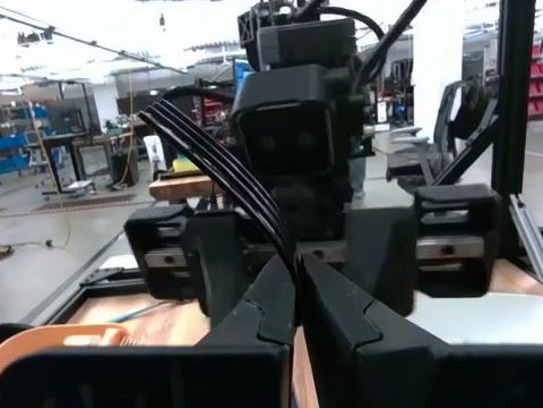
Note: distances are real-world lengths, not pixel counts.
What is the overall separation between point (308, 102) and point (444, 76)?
16.417 feet

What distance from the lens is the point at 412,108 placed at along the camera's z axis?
4.841 metres

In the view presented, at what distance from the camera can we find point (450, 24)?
13.997ft

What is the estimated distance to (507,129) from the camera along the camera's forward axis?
0.566 m

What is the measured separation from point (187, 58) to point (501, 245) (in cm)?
513.2

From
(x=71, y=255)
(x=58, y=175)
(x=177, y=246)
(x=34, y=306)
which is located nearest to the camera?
(x=177, y=246)

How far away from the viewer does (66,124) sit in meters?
5.006

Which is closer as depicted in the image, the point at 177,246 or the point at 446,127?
the point at 177,246

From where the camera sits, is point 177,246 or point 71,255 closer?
point 177,246

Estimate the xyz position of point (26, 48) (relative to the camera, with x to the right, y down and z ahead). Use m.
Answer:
(-3.168, -2.011, 4.656)

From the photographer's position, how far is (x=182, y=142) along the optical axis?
95 millimetres

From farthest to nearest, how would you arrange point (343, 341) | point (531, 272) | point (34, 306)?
1. point (34, 306)
2. point (531, 272)
3. point (343, 341)

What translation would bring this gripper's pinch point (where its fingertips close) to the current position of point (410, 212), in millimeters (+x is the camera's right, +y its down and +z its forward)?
(53, -16, 53)

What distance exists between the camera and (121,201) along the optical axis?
4.882 metres

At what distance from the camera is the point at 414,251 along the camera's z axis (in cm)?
16.4

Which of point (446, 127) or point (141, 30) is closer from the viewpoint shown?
point (446, 127)

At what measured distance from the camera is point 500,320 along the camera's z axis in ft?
1.237

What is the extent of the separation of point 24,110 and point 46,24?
118.0 centimetres

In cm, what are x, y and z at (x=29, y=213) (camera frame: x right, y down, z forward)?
(-320.8, 12.8, 477.7)

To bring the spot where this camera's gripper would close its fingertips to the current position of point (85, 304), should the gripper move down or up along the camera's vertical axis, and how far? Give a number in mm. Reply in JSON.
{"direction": "down", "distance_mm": 151}

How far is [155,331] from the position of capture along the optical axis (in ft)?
1.729

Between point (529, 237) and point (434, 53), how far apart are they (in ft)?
15.094

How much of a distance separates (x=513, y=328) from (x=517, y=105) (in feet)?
1.156

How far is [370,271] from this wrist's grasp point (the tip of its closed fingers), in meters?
0.056

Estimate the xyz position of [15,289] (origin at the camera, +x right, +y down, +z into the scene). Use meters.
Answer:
(-1.923, 0.641, 2.688)

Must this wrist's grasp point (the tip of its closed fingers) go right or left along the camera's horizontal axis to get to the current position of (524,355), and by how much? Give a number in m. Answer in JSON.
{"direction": "right", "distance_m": 0.016}

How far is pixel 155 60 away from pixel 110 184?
1.964 meters
